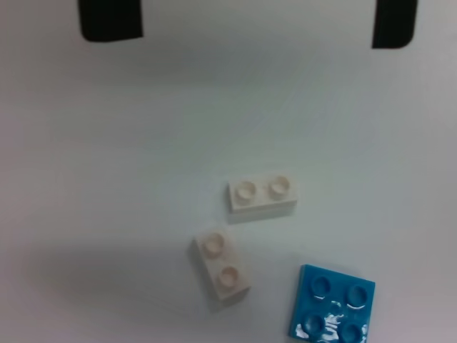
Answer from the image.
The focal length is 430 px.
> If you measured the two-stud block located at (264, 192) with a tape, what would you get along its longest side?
31 mm
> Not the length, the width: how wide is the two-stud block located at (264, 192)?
16 mm
